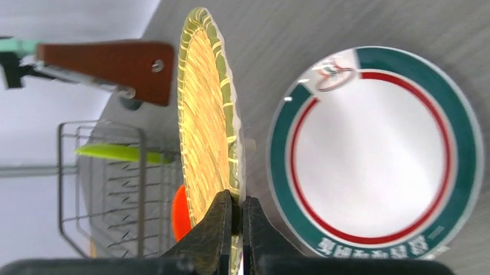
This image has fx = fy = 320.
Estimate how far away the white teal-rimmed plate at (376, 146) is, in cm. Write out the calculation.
Real size ~ 19.9 cm
Edge pixels: (268, 151), (483, 154)
Size in the image = sqrt((483 - 268)**2 + (154 - 151)**2) = 215 px
Distance = focal length * real size / size in the image = 320 * 19.9 / 215 = 29.6 cm
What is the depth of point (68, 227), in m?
0.947
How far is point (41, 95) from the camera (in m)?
0.729
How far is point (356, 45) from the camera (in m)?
0.315
